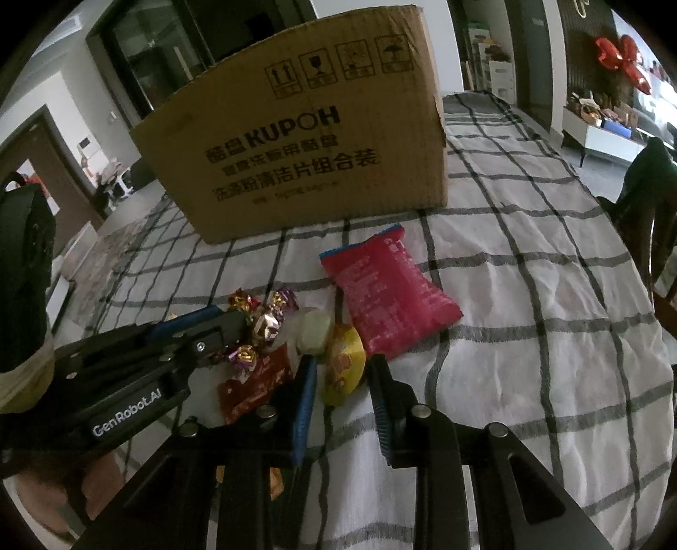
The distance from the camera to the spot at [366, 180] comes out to 168 mm.
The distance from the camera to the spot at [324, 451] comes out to 107 mm.
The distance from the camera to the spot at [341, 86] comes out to 112 mm.
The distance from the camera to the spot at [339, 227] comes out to 199 mm.
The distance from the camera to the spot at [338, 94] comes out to 117 mm.
